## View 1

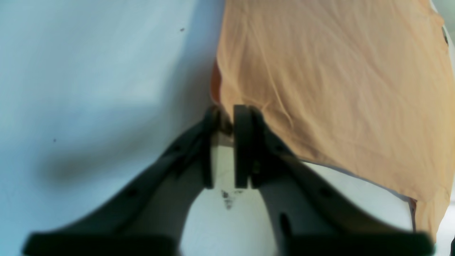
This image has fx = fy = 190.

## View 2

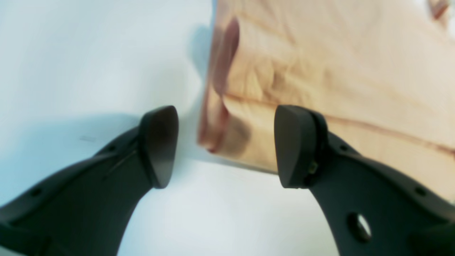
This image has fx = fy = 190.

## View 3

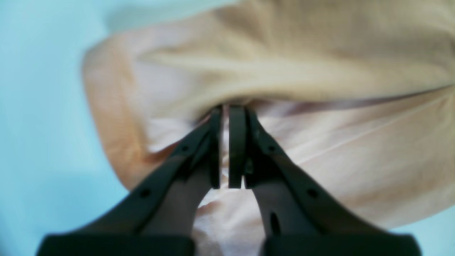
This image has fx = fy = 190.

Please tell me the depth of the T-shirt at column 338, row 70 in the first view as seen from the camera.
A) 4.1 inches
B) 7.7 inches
B) 7.7 inches
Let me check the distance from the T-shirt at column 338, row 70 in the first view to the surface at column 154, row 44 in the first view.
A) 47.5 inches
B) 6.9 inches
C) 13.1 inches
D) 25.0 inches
B) 6.9 inches
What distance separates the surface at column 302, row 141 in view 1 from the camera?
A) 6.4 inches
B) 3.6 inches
A) 6.4 inches
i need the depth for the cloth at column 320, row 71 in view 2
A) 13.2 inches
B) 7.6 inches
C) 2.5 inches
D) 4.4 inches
B) 7.6 inches
